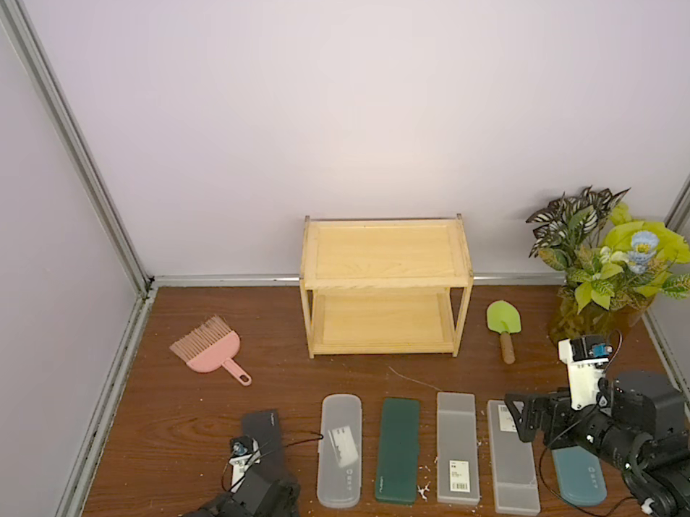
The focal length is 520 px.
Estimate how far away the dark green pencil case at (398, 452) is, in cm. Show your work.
True span ≈ 19.9 cm
Edge pixels: (396, 505), (399, 398)
Span in pixels = √((399 - 396)² + (505 - 398)²) = 107 px
Distance from the camera = focal length × true span / span in pixels = 520 × 19.9 / 107 = 96.7 cm
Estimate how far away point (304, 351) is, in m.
1.080
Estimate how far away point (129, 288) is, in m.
1.245
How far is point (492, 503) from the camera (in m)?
0.888
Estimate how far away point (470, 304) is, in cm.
97.1
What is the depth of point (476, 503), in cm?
88.8
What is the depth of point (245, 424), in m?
0.973
